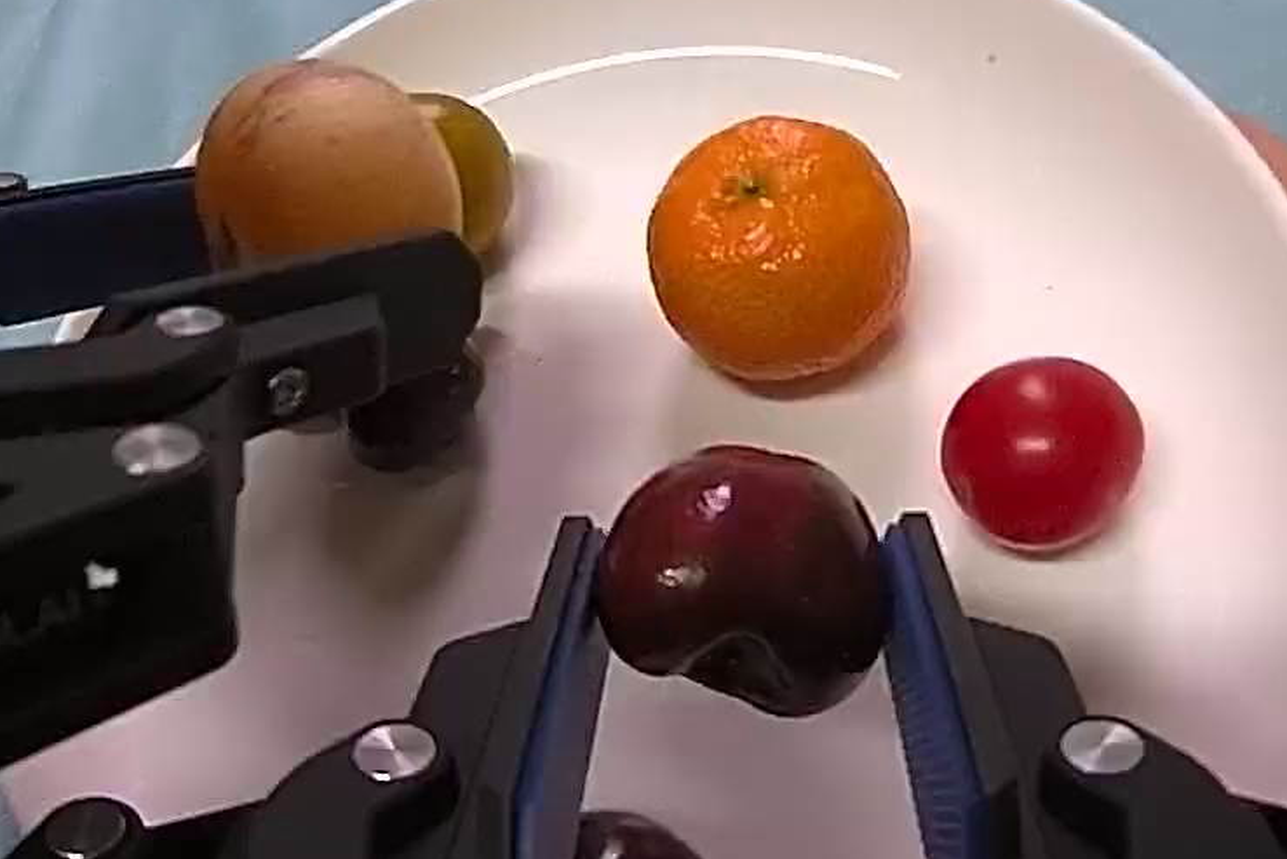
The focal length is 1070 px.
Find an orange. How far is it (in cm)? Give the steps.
Pixel: (777, 248)
Edges: (779, 115), (779, 391)
Apparent size = 391 - 115 = 276 px
Actual size: about 4.7 cm
Depth = focal length * actual size / apparent size = 1070 * 4.7 / 276 = 18.2 cm
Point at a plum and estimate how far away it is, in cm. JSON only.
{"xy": [742, 582], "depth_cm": 10.3}
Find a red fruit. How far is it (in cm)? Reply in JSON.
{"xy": [1042, 452], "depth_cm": 15.5}
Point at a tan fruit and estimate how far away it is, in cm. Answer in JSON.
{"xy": [324, 182], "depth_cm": 14.8}
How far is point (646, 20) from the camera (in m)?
0.241
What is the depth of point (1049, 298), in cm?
19.5
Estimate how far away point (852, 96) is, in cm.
22.7
